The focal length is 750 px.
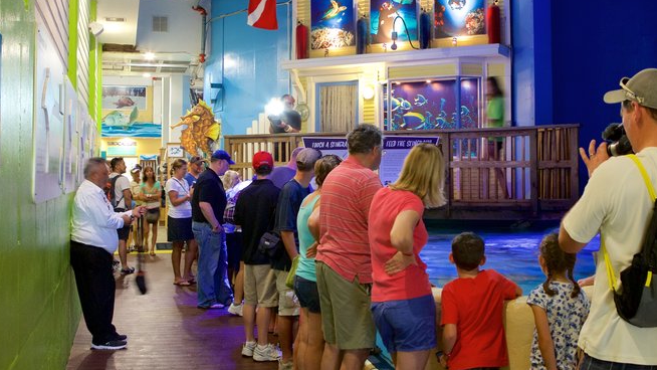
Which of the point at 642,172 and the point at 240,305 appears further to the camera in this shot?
the point at 240,305

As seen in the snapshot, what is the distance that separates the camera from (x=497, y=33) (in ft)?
54.6

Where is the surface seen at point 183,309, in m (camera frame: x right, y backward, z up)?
(-1.74, -9.03, -1.49)

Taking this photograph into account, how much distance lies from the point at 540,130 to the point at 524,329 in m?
10.3

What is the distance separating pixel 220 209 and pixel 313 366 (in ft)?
12.7

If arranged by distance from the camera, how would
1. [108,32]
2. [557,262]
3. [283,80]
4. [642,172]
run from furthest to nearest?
1. [283,80]
2. [108,32]
3. [557,262]
4. [642,172]

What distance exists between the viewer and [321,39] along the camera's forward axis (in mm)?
19047

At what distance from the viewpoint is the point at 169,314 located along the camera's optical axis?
8713mm

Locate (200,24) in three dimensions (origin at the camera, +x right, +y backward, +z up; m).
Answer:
(-4.14, -24.52, 5.19)

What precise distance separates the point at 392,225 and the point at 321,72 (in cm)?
1570

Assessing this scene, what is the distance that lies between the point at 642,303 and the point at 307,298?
110 inches

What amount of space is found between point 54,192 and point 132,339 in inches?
120

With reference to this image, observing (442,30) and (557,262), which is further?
(442,30)

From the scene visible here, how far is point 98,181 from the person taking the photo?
21.8 feet

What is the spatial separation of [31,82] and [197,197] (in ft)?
16.6

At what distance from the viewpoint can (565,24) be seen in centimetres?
1648

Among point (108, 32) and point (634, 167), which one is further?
point (108, 32)

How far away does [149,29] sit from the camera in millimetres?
24453

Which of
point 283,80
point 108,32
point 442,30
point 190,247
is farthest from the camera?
point 283,80

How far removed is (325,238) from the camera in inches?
168

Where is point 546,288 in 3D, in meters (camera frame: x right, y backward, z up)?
(0.98, -3.33, -0.46)

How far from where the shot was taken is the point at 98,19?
13301 millimetres

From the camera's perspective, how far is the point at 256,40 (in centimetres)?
2231
